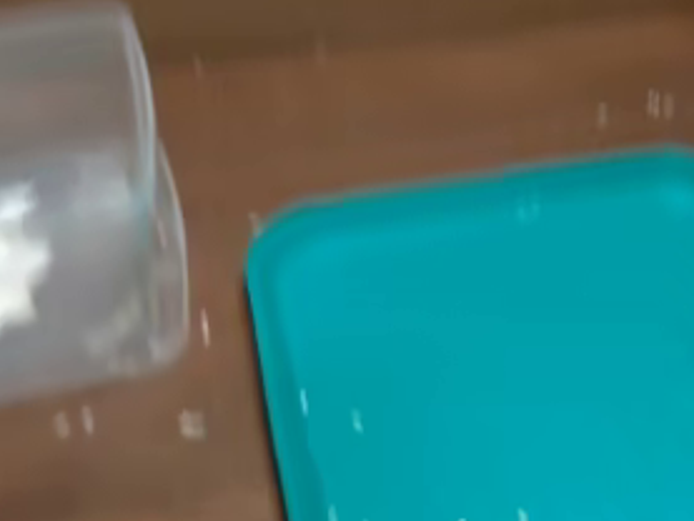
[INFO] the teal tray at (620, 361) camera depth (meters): 0.405
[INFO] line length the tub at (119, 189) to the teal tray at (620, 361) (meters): 0.303
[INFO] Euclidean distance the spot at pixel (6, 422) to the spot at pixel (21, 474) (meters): 0.031
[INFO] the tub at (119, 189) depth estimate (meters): 0.497
